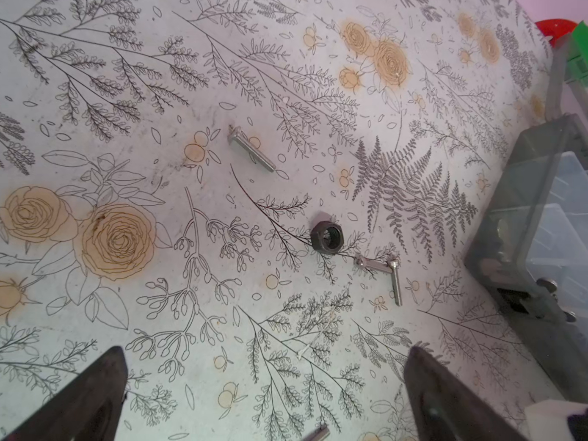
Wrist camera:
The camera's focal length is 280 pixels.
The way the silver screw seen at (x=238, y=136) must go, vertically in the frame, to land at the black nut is down.
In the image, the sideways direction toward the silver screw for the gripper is left.
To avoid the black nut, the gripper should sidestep left.
